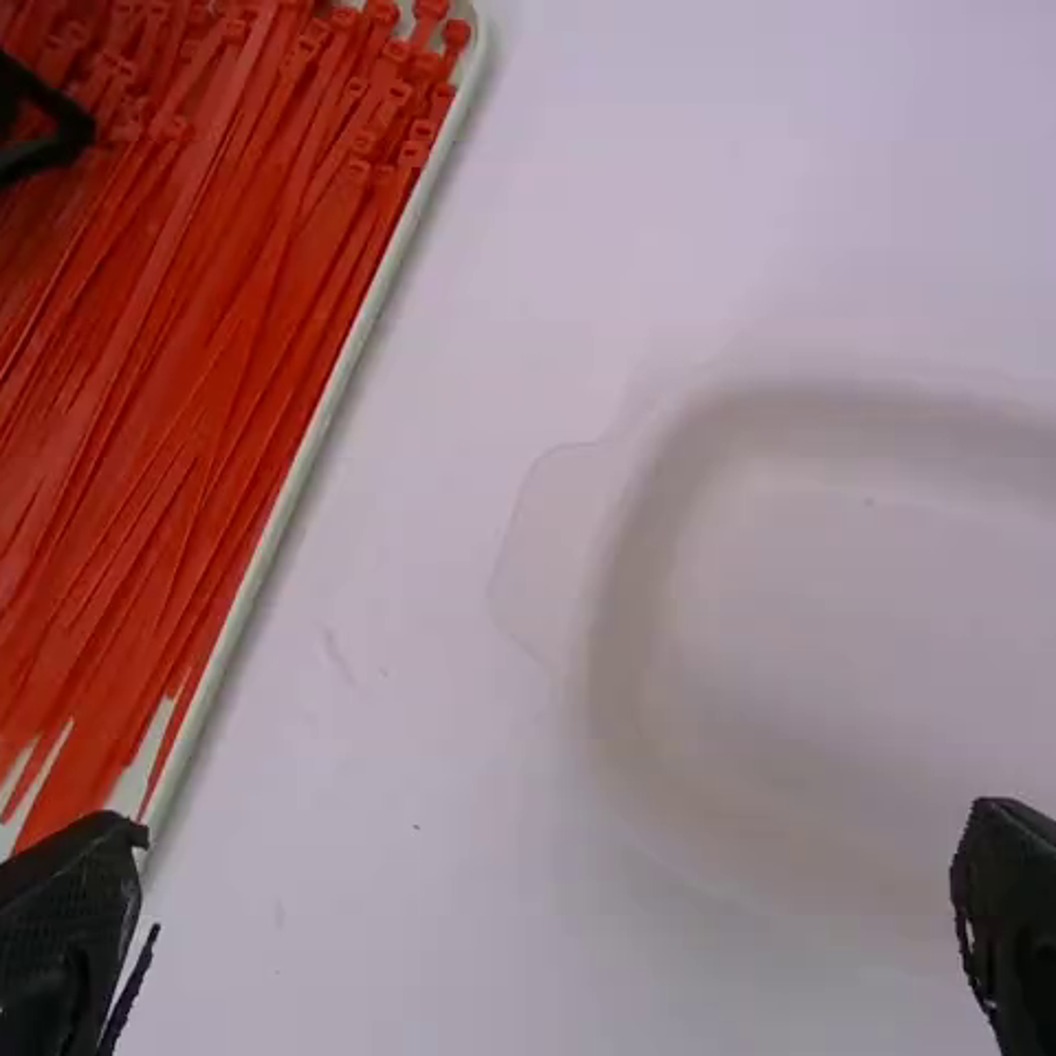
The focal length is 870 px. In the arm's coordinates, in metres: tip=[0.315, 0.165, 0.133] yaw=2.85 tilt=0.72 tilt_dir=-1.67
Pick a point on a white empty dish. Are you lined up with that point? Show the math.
White empty dish: pixel (896, 639)
Where the gripper would land, going straight down: (650, 797)
Offset right in the picture ≈ 0.073 m
Offset up in the picture ≈ 0.044 m
Picture right, in the arm's axes = (cos(yaw), sin(yaw)) = (cos(2.85), sin(2.85)) = (-0.958, 0.287)
Picture up, in the arm's axes = (-sin(yaw), cos(yaw)) = (-0.287, -0.958)
Move = offset right × picture right + offset up × picture up = 0.073 × (-0.958, 0.287) + 0.044 × (-0.287, -0.958) = (-0.083, -0.021) m
Target = tip + move = (0.315, 0.165) + (-0.083, -0.021) = (0.232, 0.144) m
Length of the move = √((-0.083)² + (-0.021)²) = 0.086 m
Lined up (within 0.02 m)? 0.086 ≥ 0.02, so no
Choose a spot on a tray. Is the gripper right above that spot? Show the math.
Tray: pixel (214, 441)
Where the gripper would land, going straight down: (650, 797)
Offset right in the picture ≈ -0.143 m
Offset up in the picture ≈ 0.118 m
Picture right, in the arm's axes = (cos(yaw), sin(yaw)) = (cos(2.85), sin(2.85)) = (-0.958, 0.287)
Picture up, in the arm's axes = (-sin(yaw), cos(yaw)) = (-0.287, -0.958)
Move = offset right × picture right + offset up × picture up = -0.143 × (-0.958, 0.287) + 0.118 × (-0.287, -0.958) = (0.103, -0.154) m
Target = tip + move = (0.315, 0.165) + (0.103, -0.154) = (0.418, 0.011) m
Length of the move = √(0.103² + (-0.154)²) = 0.185 m
Lined up (within 0.02 m)? 0.185 ≥ 0.02, so no
